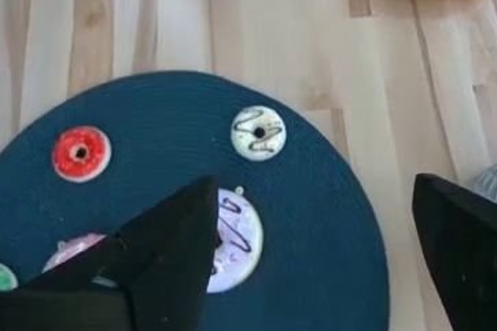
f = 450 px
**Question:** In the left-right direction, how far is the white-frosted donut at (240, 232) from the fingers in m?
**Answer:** 0.045 m left.

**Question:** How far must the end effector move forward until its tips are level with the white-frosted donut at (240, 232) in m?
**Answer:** 0.211 m.

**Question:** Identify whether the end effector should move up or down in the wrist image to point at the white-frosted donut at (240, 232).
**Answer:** Down.

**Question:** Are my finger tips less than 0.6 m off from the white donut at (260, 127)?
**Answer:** Yes.

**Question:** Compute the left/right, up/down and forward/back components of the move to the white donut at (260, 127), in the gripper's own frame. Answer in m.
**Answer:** 0.031 m left; 0.090 m down; 0.281 m forward.

